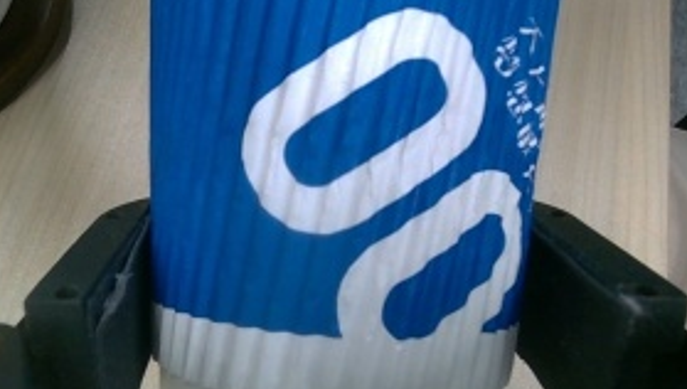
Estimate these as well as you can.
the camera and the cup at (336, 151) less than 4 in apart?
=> Yes
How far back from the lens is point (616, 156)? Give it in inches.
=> About 7.9 in
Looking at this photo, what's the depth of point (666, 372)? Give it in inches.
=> About 2.7 in
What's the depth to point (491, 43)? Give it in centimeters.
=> About 6.3 cm
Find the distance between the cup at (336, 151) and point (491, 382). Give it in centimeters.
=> About 3.8 cm
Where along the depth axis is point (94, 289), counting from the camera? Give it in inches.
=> About 2.5 in
